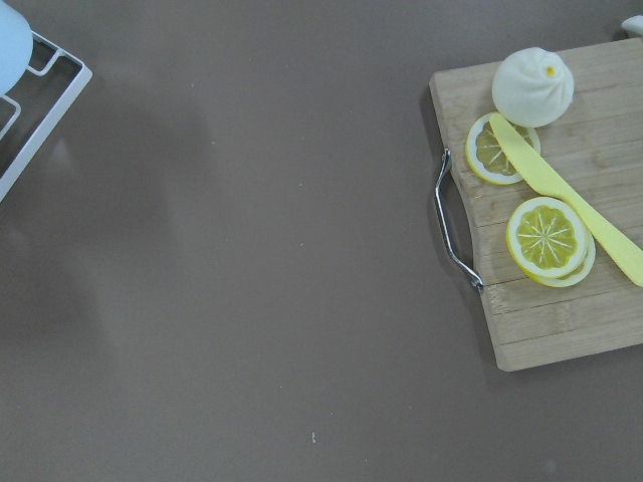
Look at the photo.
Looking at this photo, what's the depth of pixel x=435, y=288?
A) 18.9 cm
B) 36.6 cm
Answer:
B
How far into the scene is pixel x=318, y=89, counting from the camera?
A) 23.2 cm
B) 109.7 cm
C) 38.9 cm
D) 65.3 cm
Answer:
C
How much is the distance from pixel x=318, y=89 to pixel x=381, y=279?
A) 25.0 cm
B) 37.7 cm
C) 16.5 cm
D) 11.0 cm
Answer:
C
